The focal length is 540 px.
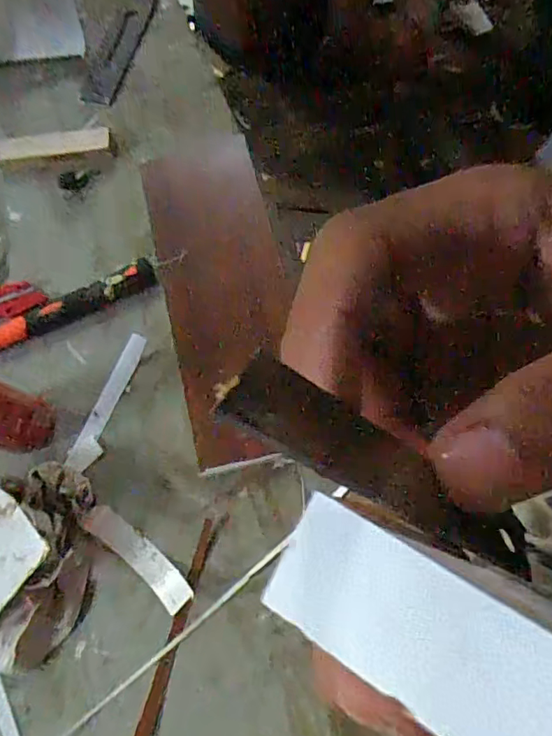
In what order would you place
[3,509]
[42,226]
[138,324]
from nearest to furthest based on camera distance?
1. [3,509]
2. [138,324]
3. [42,226]

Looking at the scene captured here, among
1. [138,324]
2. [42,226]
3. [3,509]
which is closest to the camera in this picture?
[3,509]

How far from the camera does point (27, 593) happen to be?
0.465 meters

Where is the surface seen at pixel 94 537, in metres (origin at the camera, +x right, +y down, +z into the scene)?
(-0.162, 0.151, 0.485)

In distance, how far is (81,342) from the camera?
1.783ft

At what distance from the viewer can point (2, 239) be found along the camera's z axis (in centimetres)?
58.7

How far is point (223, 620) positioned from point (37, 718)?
0.178 metres

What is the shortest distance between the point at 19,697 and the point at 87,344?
0.315m

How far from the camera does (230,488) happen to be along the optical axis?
49.7 cm

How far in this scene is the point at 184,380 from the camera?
530 mm

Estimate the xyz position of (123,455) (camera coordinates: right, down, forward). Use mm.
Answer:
(-145, 83, 514)

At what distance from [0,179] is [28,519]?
14.82 inches

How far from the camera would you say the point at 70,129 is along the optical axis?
0.598 m

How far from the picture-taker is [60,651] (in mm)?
468

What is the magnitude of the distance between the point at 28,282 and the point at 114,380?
0.491ft

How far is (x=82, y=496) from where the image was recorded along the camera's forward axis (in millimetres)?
489

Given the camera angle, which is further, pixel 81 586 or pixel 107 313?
pixel 107 313

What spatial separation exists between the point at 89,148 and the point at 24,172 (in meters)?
0.079

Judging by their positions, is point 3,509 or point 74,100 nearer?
point 3,509

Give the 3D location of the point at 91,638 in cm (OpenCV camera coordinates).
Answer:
(-15.9, 23.3, 47.1)

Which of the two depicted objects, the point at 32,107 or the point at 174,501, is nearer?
the point at 174,501

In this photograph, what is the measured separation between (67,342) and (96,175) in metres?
0.191

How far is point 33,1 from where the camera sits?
0.610 metres
